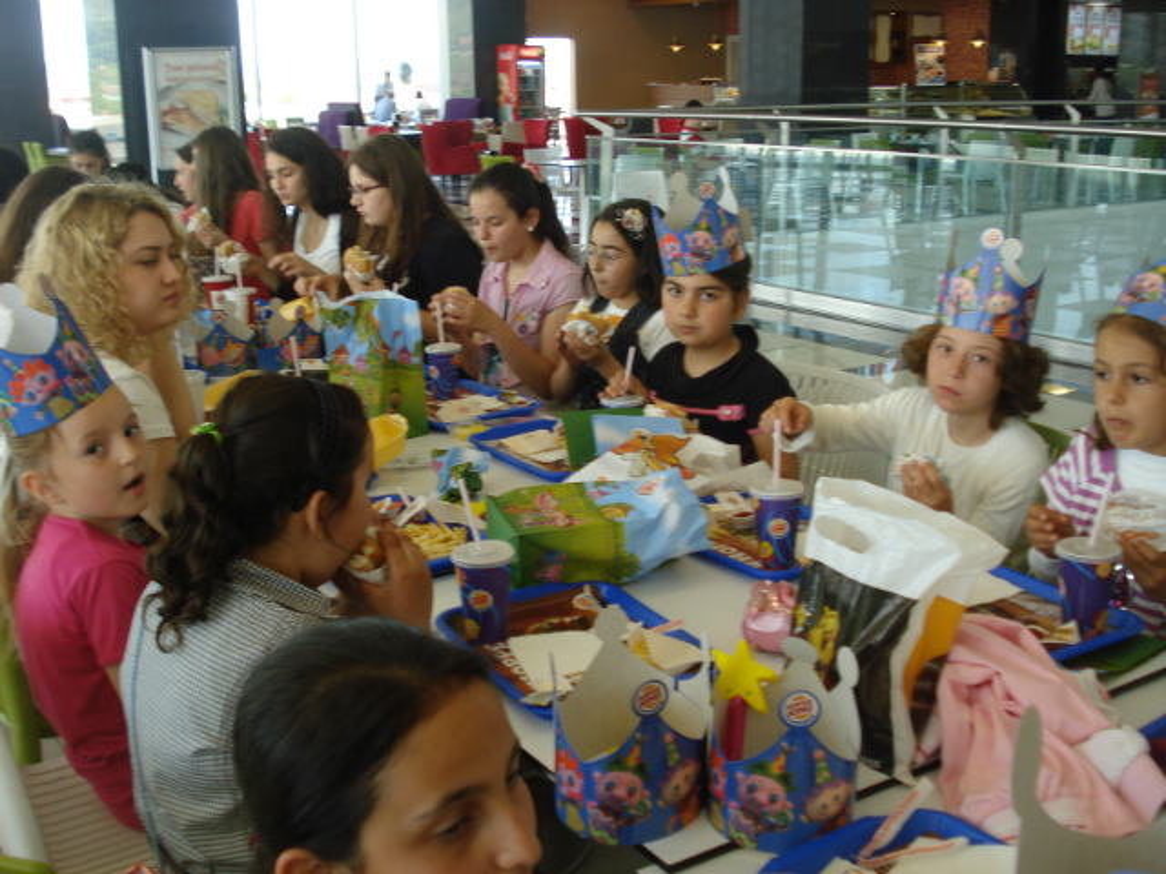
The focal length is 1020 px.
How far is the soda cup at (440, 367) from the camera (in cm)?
273.8
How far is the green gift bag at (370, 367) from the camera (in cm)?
243.8
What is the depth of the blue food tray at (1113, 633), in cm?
142.4
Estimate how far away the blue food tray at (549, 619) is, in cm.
151.8
